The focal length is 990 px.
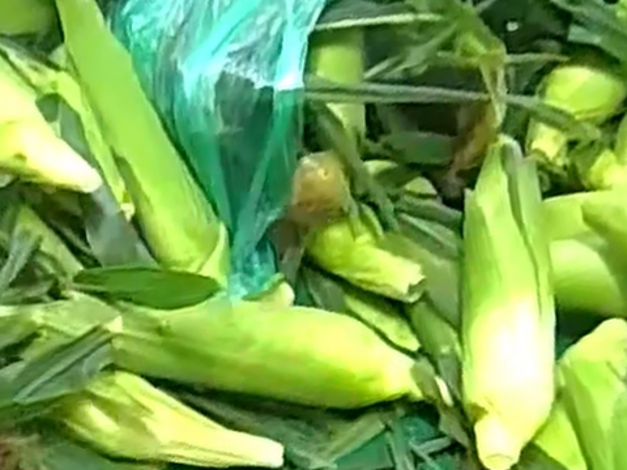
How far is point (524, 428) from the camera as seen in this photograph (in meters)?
0.60

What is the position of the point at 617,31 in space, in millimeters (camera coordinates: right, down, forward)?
(222, -149, 780)

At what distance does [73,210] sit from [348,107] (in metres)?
0.20

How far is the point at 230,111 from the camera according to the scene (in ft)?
2.18

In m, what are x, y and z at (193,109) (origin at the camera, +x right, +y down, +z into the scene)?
(-0.080, -0.084, 0.662)

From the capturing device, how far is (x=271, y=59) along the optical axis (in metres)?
0.67

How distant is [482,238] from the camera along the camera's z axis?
67.7 cm

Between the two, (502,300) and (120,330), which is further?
(502,300)

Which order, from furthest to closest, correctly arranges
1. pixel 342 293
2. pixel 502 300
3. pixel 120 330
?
1. pixel 342 293
2. pixel 502 300
3. pixel 120 330

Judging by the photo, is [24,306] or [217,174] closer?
[24,306]

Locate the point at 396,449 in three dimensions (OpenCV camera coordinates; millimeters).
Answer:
(51, 134, 623)

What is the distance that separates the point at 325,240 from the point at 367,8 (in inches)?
6.59

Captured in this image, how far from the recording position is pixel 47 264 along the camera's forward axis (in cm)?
60.1

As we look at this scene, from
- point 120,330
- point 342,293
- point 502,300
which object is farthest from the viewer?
point 342,293

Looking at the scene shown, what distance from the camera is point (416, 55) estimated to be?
712mm

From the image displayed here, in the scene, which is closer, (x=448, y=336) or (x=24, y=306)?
(x=24, y=306)

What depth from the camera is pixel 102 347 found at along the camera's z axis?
1.904 ft

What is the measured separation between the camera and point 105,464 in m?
0.59

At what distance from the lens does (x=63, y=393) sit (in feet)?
1.85

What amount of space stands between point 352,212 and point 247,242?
7.8 cm

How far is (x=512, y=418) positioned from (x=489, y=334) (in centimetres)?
5.9

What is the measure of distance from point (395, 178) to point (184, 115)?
0.18 m

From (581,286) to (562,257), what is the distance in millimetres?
23
